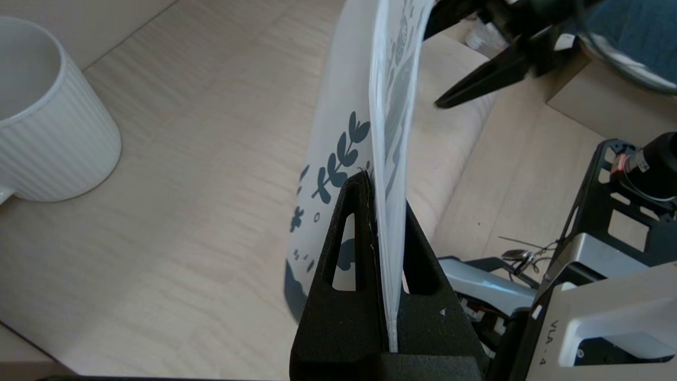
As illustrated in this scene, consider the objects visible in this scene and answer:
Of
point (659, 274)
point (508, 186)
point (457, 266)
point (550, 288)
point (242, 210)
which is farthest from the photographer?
point (508, 186)

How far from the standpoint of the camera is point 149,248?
0.870 ft

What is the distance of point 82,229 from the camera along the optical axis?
0.26 metres

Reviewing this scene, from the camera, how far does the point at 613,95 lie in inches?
51.29

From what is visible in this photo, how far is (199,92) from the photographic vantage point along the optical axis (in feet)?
1.10

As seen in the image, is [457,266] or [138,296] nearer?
[138,296]

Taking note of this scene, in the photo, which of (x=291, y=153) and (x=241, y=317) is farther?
(x=291, y=153)

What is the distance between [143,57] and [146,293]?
0.23 metres

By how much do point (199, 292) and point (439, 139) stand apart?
258 millimetres

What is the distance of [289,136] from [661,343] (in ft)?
1.58

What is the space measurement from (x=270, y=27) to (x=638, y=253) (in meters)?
0.60

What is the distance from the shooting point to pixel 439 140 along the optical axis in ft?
1.16

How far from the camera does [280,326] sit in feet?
0.84

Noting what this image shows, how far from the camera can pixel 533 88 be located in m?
1.52

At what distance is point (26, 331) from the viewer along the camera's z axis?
23.0 centimetres

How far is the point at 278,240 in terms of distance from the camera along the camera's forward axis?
0.28 metres

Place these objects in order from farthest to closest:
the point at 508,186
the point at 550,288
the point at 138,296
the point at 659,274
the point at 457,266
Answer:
the point at 508,186, the point at 457,266, the point at 550,288, the point at 659,274, the point at 138,296

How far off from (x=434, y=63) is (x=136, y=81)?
1.013 ft

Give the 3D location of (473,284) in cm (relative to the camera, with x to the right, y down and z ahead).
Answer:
(32.5, 22.6, 83.6)

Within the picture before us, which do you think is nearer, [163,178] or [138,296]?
[138,296]

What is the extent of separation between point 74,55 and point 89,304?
22.4 cm

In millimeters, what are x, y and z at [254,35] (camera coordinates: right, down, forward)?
(-89, -165, 378)

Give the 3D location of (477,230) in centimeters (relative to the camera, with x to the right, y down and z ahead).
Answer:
(47.4, 13.6, 119.0)
